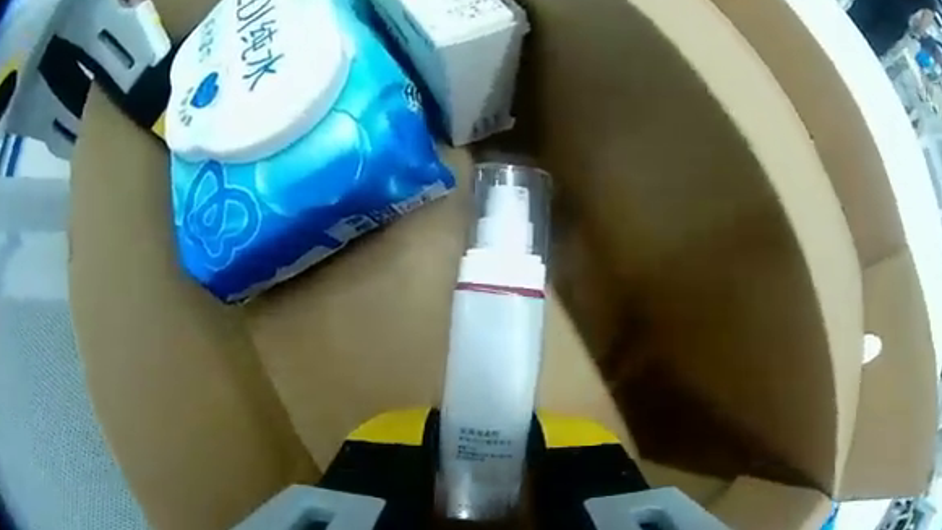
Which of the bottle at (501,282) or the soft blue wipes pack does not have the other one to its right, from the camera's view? the bottle
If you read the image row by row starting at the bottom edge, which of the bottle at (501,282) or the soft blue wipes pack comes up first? the bottle
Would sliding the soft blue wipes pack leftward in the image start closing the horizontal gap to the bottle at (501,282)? no
